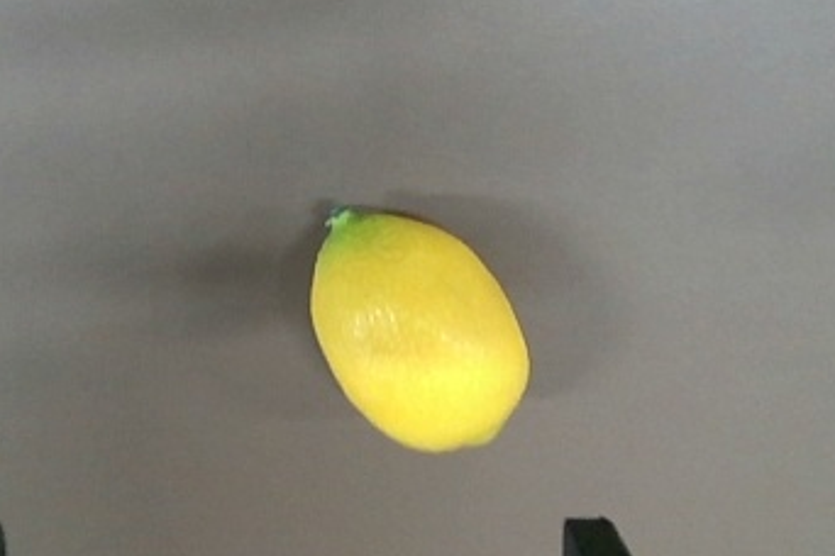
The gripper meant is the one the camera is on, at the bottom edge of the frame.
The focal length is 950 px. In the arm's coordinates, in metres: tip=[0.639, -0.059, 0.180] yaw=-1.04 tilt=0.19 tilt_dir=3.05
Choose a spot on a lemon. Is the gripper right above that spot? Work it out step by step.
Lemon: pixel (418, 330)
Going straight down, the gripper lands at: (362, 252)
Error right in the picture ≈ 0.019 m
Error up in the picture ≈ -0.021 m
Picture right, in the arm's axes = (cos(yaw), sin(yaw)) = (cos(-1.04), sin(-1.04)) = (0.506, -0.862)
Picture up, in the arm's axes = (-sin(yaw), cos(yaw)) = (0.862, 0.506)
Move = error right · picture right + error up · picture up = 0.019 · (0.506, -0.862) + (-0.021) · (0.862, 0.506) = (-0.008, -0.027) m
Goal = tip + move = (0.639, -0.059) + (-0.008, -0.027) = (0.631, -0.086) m
Length of the move = √((-0.008)² + (-0.027)²) = 0.028 m
Lined up (within 0.02 m)? 0.028 ≥ 0.02, so no
